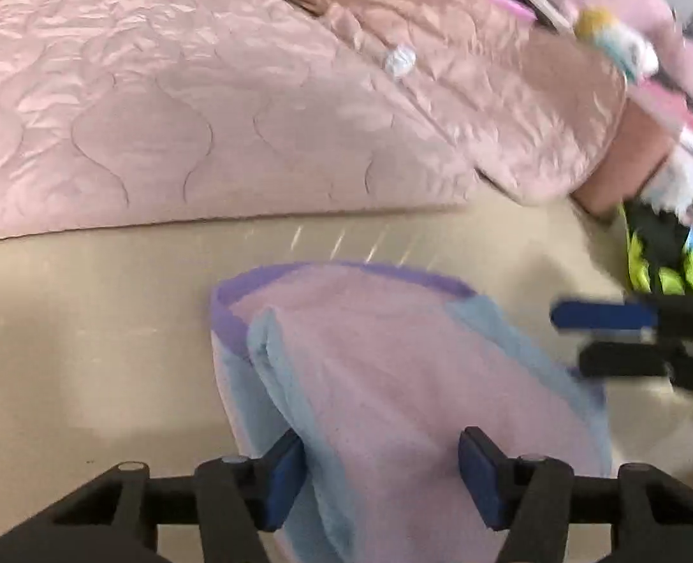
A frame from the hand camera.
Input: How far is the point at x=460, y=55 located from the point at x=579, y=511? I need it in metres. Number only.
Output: 0.586
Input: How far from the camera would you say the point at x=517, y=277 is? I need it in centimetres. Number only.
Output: 33.1
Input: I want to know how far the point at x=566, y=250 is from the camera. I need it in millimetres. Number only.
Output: 400
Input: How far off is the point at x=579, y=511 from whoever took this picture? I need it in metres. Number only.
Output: 0.081
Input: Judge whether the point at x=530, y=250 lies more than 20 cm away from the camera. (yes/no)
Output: yes
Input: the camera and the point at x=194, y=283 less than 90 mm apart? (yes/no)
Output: no
